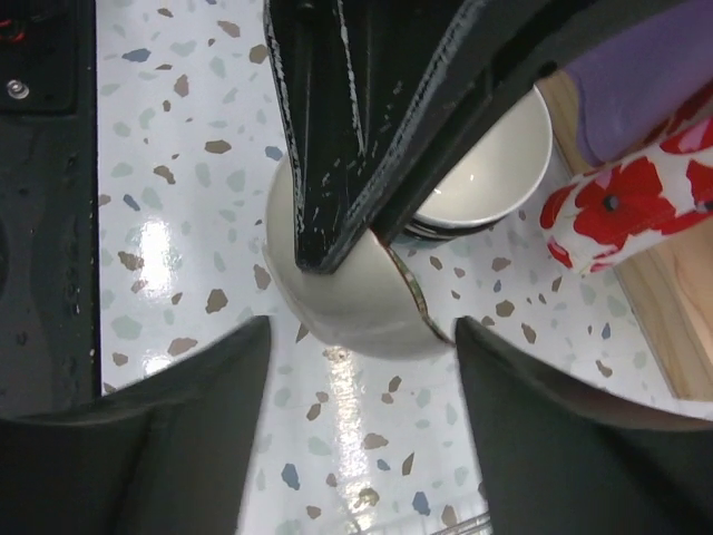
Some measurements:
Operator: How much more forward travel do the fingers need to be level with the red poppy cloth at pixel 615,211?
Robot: Looks like 4.2 in.
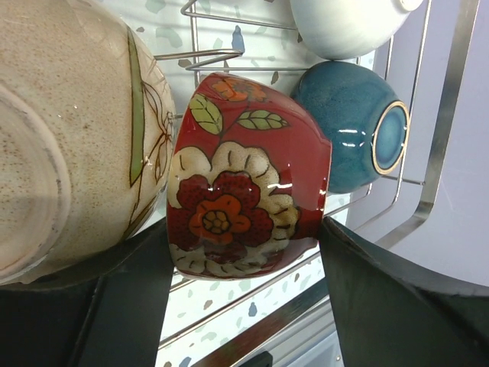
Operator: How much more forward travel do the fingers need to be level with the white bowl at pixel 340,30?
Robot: Looks like 5.9 in.
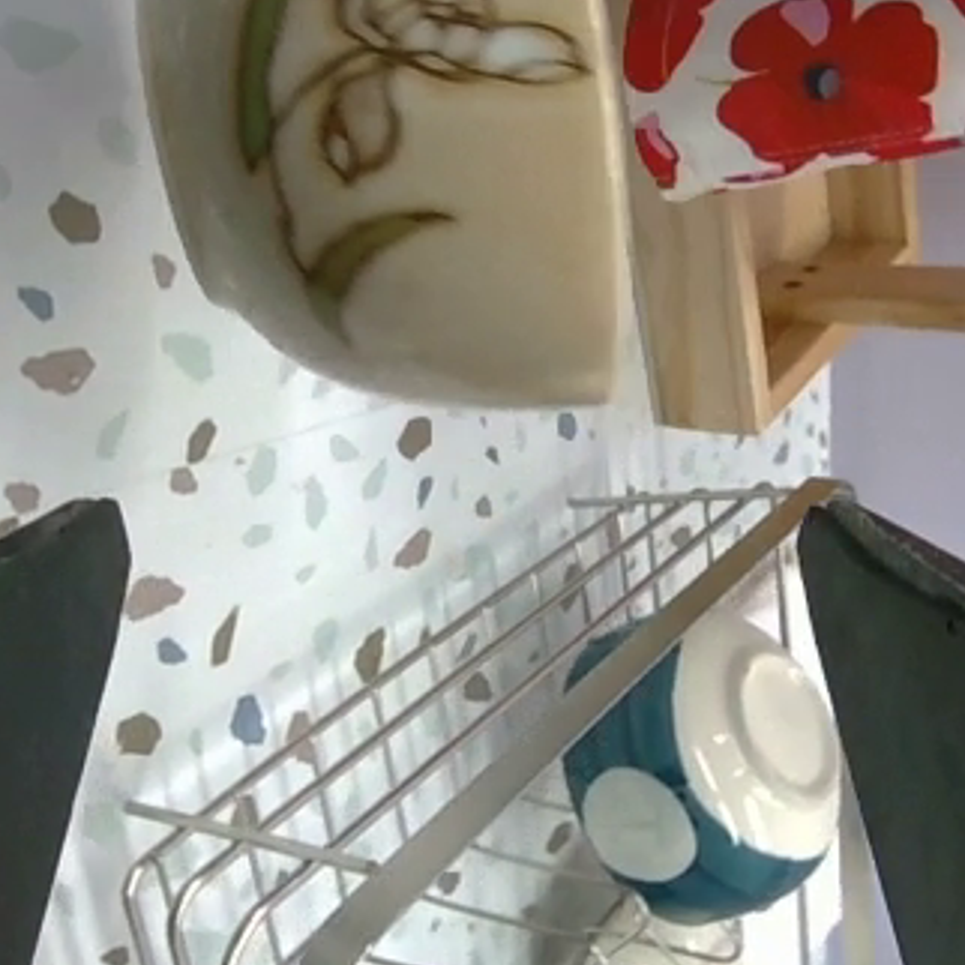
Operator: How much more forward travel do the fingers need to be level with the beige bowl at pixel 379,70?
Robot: Looks like 2.1 in.
